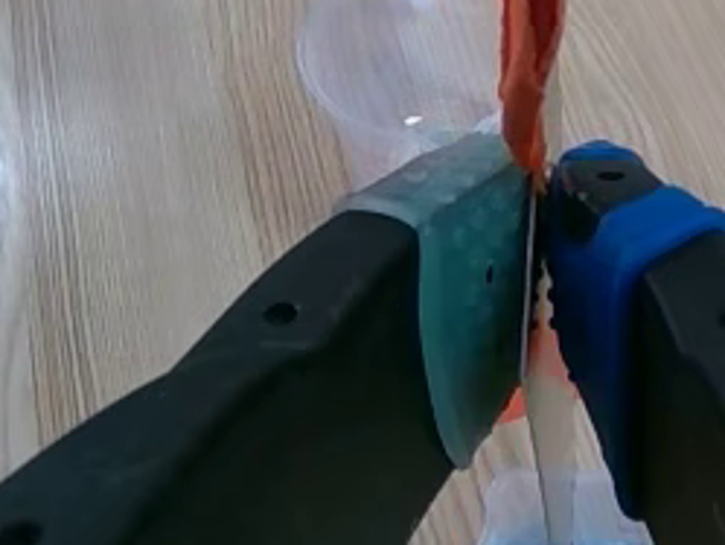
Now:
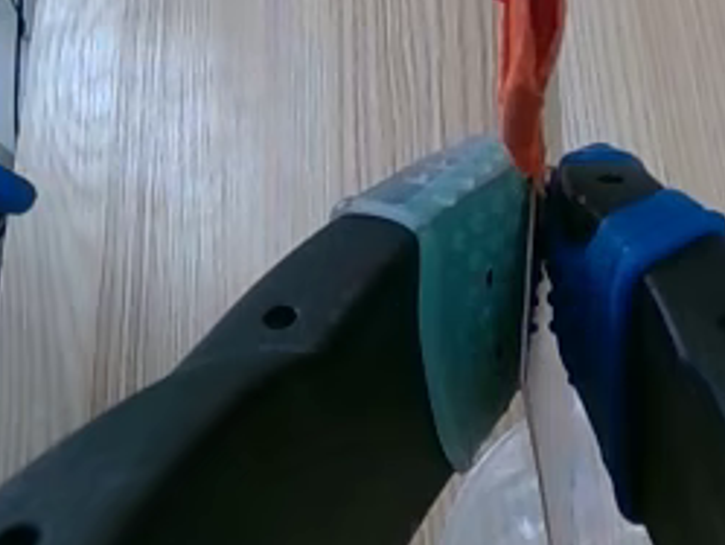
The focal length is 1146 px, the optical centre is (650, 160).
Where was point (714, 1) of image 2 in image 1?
out of view
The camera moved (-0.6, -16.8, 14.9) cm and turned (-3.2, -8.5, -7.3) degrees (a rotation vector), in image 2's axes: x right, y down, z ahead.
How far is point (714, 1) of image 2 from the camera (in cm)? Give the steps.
In image 1: out of view, so can't triangulate
Depth by eye ≈ 46.8 cm
